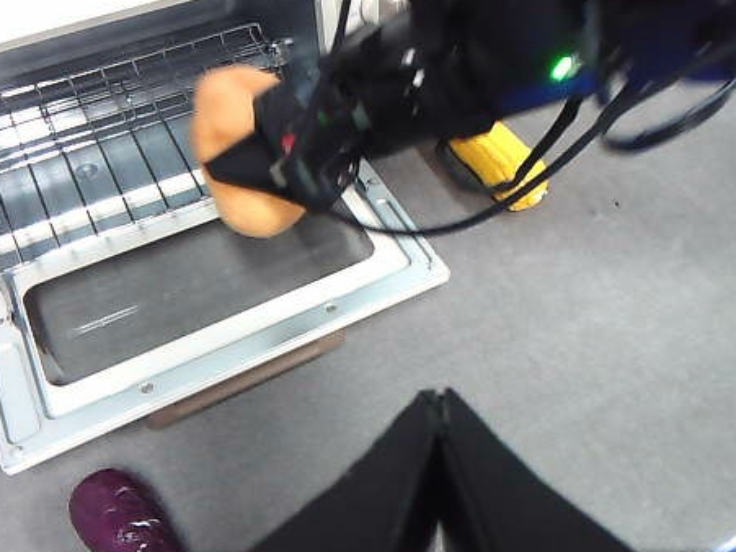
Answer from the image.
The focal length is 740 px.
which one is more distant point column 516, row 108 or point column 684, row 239 Point column 684, row 239 is the more distant one.
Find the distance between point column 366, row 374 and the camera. Roughly 20.3 inches.
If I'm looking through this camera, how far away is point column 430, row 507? About 4.3 inches.
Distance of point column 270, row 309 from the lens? 19.8 inches.
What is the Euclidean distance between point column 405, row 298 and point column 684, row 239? The distance is about 9.5 inches.
